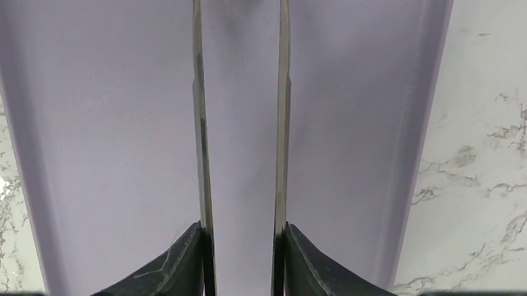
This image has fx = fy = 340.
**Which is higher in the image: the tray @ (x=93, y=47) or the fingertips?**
the tray @ (x=93, y=47)

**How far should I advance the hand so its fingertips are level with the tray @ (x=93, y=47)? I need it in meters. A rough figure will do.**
0.09

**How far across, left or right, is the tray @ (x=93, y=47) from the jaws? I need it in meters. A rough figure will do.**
0.08 left

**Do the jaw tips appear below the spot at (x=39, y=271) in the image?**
no

